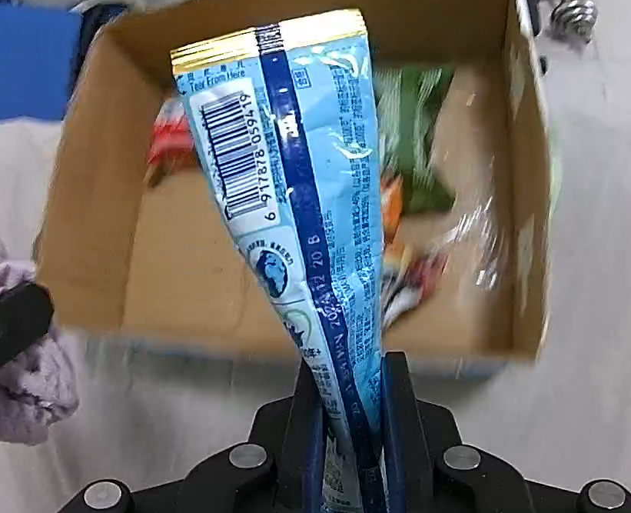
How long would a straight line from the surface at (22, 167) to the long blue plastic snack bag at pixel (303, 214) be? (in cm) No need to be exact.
53
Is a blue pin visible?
No.
